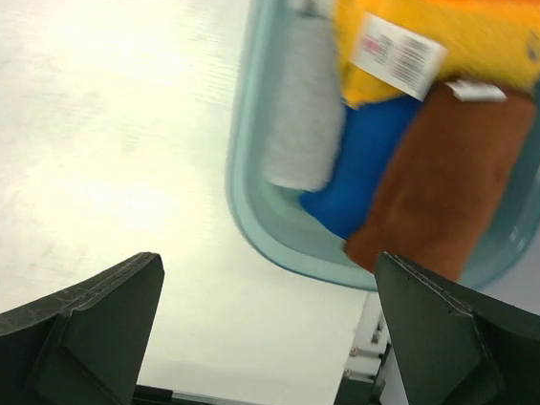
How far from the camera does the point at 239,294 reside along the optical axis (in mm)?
386

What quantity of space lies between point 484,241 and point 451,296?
0.847 ft

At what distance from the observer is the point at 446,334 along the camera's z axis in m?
0.088

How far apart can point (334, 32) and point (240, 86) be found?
0.324 ft

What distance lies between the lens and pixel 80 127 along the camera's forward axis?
33.9 centimetres

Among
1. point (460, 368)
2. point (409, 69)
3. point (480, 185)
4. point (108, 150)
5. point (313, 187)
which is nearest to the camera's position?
point (460, 368)

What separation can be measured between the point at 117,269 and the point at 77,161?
270 mm

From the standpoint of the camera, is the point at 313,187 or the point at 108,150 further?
the point at 108,150

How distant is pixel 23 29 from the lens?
0.318m

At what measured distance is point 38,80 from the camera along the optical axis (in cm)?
32.8

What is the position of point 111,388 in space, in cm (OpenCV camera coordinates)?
(-4.3, 5.0, 10.0)

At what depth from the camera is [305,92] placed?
28.6 centimetres

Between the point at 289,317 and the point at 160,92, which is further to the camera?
the point at 289,317

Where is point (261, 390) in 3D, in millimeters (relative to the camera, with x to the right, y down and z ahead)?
(-10, 210, 414)

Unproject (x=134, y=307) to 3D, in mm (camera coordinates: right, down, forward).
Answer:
(-42, 33, 117)

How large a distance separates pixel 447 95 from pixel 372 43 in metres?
0.068

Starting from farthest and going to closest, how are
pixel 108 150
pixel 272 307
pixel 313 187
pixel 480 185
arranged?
pixel 272 307, pixel 108 150, pixel 313 187, pixel 480 185

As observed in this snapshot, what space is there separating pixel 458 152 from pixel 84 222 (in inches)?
12.88

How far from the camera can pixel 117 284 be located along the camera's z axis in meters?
0.105

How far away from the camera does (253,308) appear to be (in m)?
0.390

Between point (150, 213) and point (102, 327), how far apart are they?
0.277m

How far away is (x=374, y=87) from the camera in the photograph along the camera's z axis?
236 mm

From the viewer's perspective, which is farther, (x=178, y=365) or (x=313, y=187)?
(x=178, y=365)
